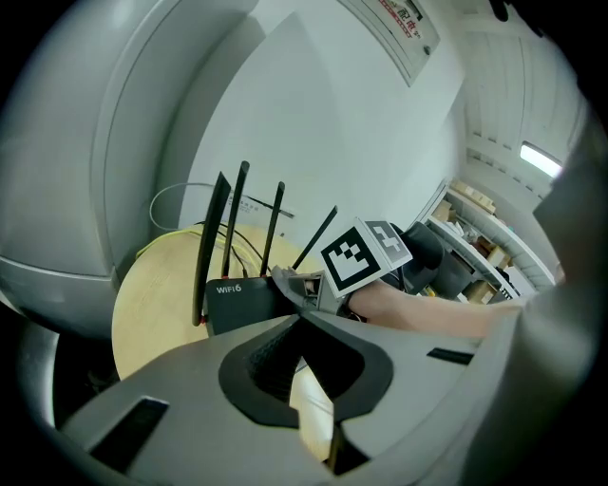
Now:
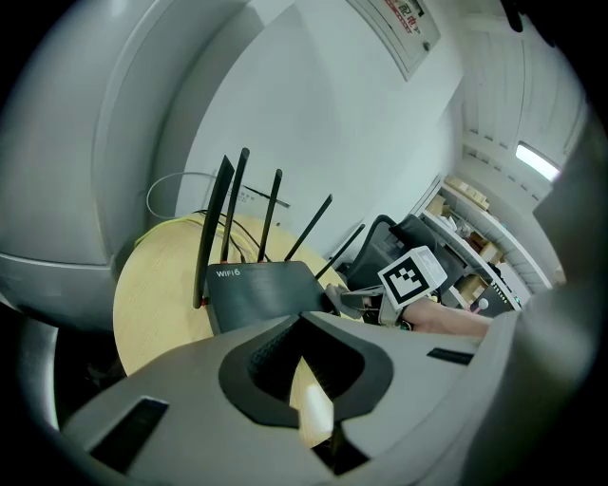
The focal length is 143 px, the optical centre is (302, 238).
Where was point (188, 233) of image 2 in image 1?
[190, 245]
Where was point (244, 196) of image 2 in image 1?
[248, 207]
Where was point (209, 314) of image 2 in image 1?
[208, 331]
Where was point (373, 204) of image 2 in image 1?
[379, 213]
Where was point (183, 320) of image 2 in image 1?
[182, 336]
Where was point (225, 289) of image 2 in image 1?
[225, 306]
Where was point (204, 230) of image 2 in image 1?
[201, 247]
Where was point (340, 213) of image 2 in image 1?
[345, 222]
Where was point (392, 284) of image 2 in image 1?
moved
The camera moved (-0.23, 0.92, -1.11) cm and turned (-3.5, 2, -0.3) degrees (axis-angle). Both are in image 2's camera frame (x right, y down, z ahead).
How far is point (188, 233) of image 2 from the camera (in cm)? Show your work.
In image 1: (190, 245)
Lens distortion: too large to triangulate
Depth by eye ≈ 27.7 cm
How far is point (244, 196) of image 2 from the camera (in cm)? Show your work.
In image 1: (248, 207)
Lens distortion: small
Without the rotation = (248, 207) rotated by (3.5, -2, 0.3) degrees = (242, 197)
Parallax in x = 242 − 244 = -2 px, too small to triangulate
Depth by eye ≈ 48.0 cm
